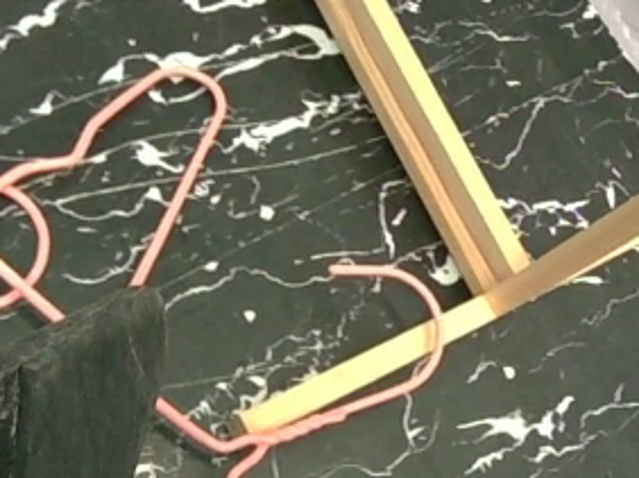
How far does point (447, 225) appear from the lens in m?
0.419

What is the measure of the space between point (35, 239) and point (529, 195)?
238 millimetres

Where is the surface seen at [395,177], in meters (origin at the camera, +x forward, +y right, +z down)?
(0.439, 0.038, -0.030)

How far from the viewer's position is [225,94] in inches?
16.79

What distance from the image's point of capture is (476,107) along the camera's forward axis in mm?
471

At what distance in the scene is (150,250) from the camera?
0.380 m

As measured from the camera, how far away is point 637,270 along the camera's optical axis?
0.466 meters

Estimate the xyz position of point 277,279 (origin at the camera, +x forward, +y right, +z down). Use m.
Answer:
(0.403, -0.017, 0.018)

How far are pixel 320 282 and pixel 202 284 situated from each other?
5.2 cm

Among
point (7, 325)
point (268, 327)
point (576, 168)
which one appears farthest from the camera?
point (576, 168)

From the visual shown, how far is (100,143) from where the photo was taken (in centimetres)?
40.0

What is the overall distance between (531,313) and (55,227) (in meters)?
0.221

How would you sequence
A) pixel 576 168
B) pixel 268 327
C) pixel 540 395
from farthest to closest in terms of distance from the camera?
pixel 576 168 → pixel 540 395 → pixel 268 327

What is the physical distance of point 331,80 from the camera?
44.8 centimetres

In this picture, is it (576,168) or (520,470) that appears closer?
(520,470)

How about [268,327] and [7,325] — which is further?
[268,327]

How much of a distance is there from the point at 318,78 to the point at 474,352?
154 mm

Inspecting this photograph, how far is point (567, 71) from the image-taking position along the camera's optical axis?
0.501 metres

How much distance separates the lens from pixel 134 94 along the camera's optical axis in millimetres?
405

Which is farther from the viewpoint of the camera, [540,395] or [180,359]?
[540,395]

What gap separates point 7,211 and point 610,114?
1.055ft

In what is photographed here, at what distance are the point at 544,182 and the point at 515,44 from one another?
0.086m

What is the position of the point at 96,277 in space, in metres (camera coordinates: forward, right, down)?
(0.380, -0.088, 0.015)
